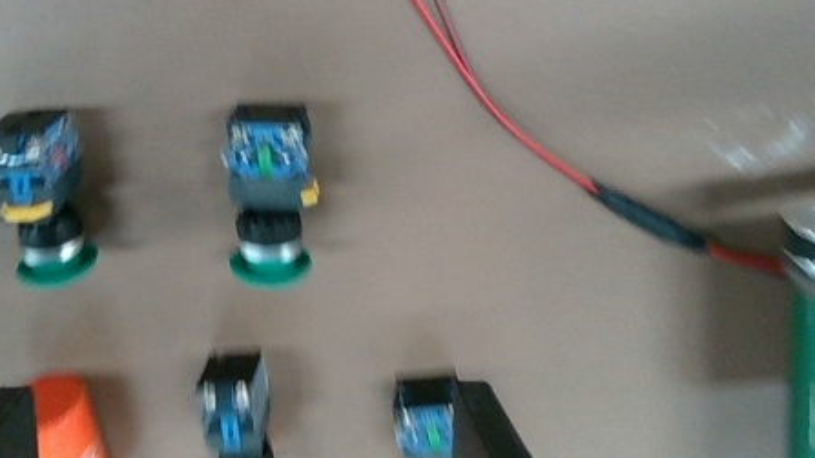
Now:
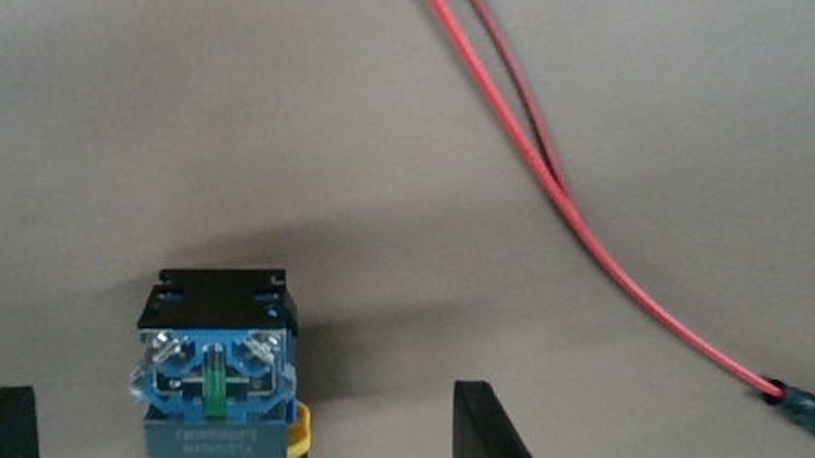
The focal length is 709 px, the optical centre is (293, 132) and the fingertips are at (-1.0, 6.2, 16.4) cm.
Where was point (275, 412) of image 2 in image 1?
[297, 177]
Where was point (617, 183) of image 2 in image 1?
[497, 60]
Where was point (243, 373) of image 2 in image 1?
[280, 153]
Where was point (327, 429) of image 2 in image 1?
[329, 201]
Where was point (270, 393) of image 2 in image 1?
[294, 165]
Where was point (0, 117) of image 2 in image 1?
[153, 15]
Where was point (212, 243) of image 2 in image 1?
[265, 87]
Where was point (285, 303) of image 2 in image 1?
[303, 118]
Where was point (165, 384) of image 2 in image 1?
[239, 158]
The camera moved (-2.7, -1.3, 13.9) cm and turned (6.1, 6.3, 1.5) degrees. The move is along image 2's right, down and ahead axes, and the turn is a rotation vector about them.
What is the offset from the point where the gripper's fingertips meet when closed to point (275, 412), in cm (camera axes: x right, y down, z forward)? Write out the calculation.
Match in image 1: (297, 177)
Lens distortion: small
Without the rotation = (297, 177) rotated by (-6.1, -6.3, -1.5) degrees = (220, 255)
Disparity in y = 255 - 412 = -157 px
Pixels from centre = 255 - 132 = 123 px
Depth = (focal length * move down - pixels from centre * move ahead) / disparity = (709 * (-1.3) - 123 * 13.9) / (-157) = (-921.7 - 1709.7) / (-157) = -2631.4 / (-157) = 16.8 cm
Right of the camera = (x - centre x) * depth / focal length = (275 - 293) * 16.8 / 709 = -0.4 cm
Down from the camera = (y - centre y) * depth / focal length = (412 - 132) * 16.8 / 709 = 6.6 cm
Offset = (right, down, depth) - fingertips = (-0.4, 6.6, 16.8) - (-1.0, 6.2, 16.4) = (0.6, 0.4, 0.4) cm
Is that point where the fingertips would close? yes
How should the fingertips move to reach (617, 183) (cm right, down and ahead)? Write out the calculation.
Match in image 1: (497, 60)
Lens distortion: small
Without the rotation = (497, 60) rotated by (-6.1, -6.3, -1.5) degrees = (413, 132)
Disparity in x = 413 - 617 = -204 px
Pixels from centre = 413 - 293 = 120 px
Depth = (focal length * move right - pixels from centre * move ahead) / disparity = (709 * (-2.7) - 120 * 13.9) / (-204) = (-1914.3 - 1668) / (-204) = -3582.3 / (-204) = 17.6 cm
Right of the camera = (x - centre x) * depth / focal length = (617 - 293) * 17.6 / 709 = 8.0 cm
Down from the camera = (y - centre y) * depth / focal length = (183 - 132) * 17.6 / 709 = 1.3 cm
Offset = (right, down, depth) - fingertips = (8.0, 1.3, 17.6) - (-1.0, 6.2, 16.4) = (9.0, -4.9, 1.2) cm
Is that point where the fingertips would close? no
